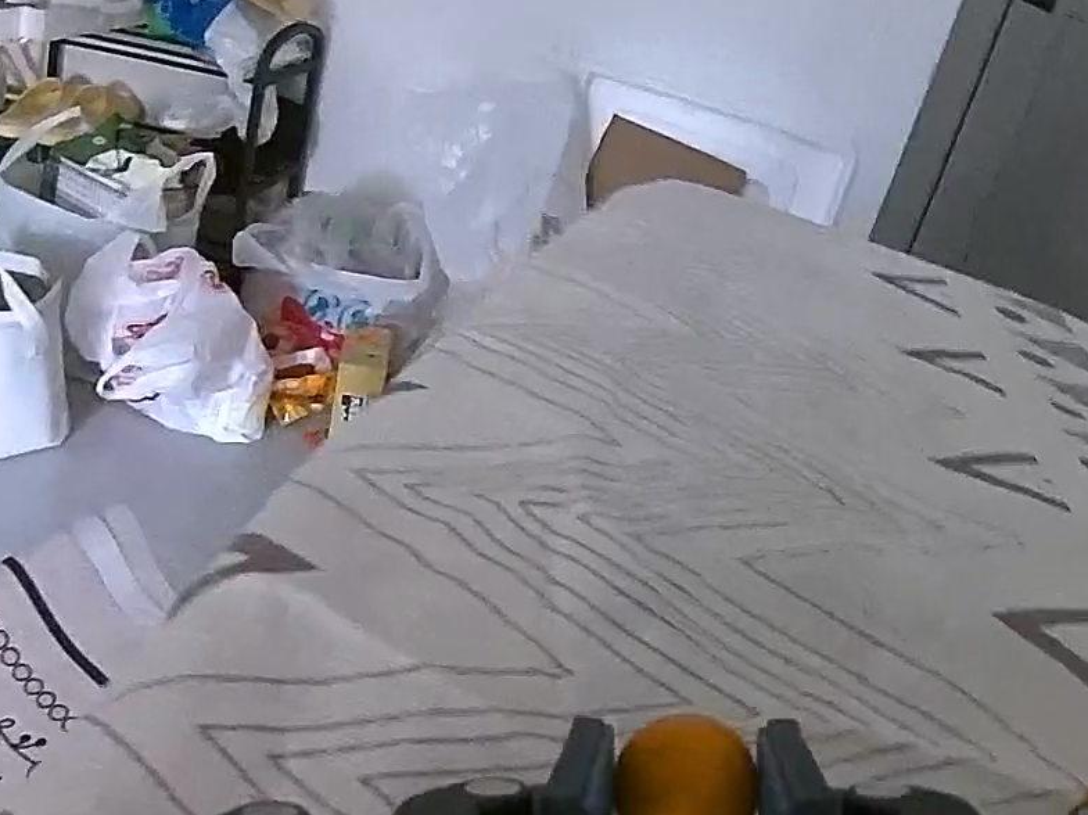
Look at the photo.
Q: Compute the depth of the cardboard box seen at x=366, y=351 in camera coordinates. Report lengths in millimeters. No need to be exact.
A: 1483 mm
